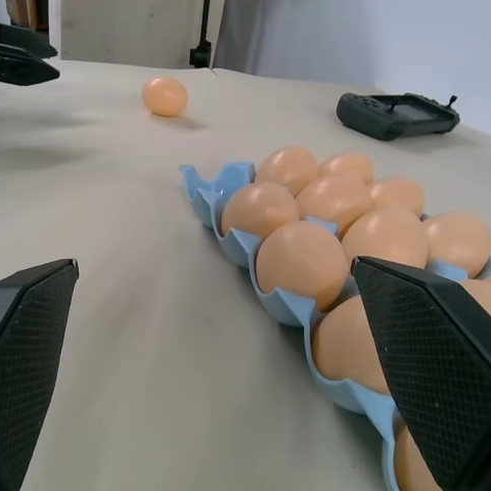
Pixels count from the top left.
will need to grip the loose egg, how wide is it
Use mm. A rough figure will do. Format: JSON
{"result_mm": 50}
